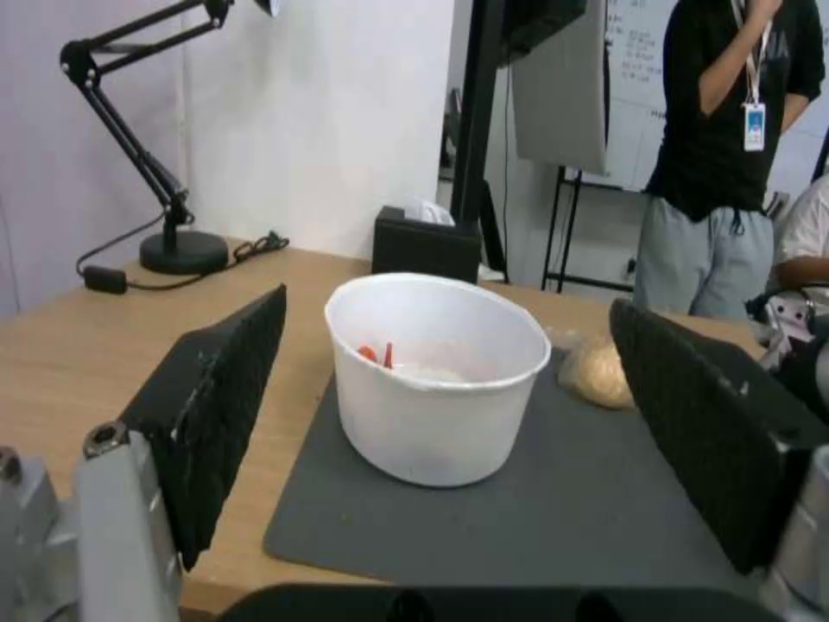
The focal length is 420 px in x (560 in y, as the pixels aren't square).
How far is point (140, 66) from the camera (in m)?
0.824
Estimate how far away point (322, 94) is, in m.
0.846
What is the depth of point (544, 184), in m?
2.778
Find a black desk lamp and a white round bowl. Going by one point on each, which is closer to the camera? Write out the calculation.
Black desk lamp: pixel (174, 251), depth ≈ 72.9 cm
White round bowl: pixel (435, 422), depth ≈ 35.5 cm
Depths: 35.5 < 72.9
Closer to the camera: white round bowl
